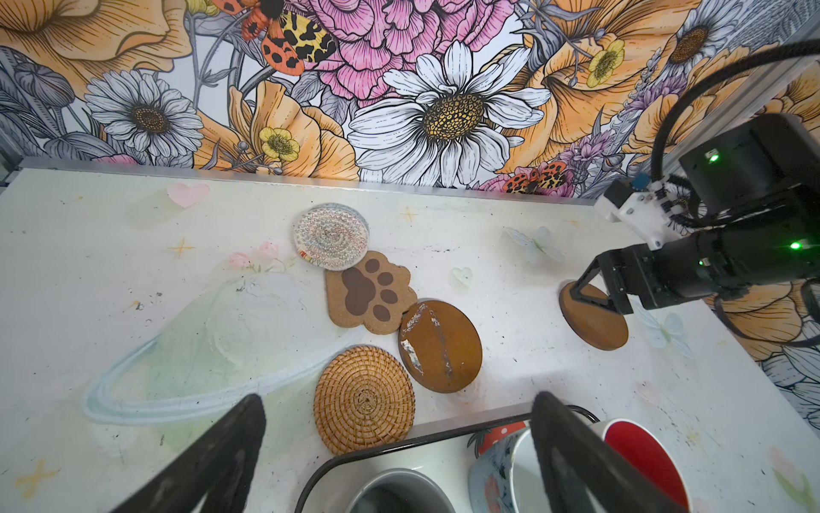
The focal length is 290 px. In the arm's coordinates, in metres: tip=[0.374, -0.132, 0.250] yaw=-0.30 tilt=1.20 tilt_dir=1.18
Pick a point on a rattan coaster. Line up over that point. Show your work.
Rattan coaster: at (364, 400)
Spot straight below the gripper: (336, 483)
Error right in the picture ≈ 0.020 m
Error up in the picture ≈ 0.067 m
Picture right, in the arm's axes = (cos(yaw), sin(yaw)) = (cos(-0.30), sin(-0.30)) = (0.955, -0.296)
Picture up, in the arm's axes = (-sin(yaw), cos(yaw)) = (0.296, 0.955)
Move = error right × picture right + error up × picture up = 0.020 × (0.955, -0.296) + 0.067 × (0.296, 0.955) = (0.039, 0.058) m
New position = tip + move = (0.374, -0.132) + (0.039, 0.058) = (0.413, -0.074) m
Length of the move = √(0.039² + 0.058²) = 0.070 m
Lined up before moving (within 0.02 m)? 0.070 ≥ 0.02, so no
